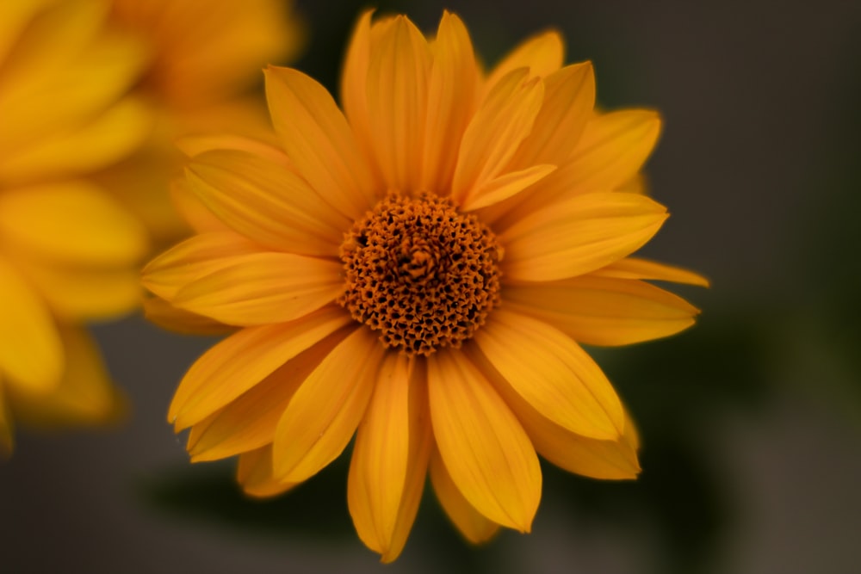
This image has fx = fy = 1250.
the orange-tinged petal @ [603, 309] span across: 8 mm
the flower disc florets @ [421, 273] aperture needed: 20 mm
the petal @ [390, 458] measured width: 9 mm
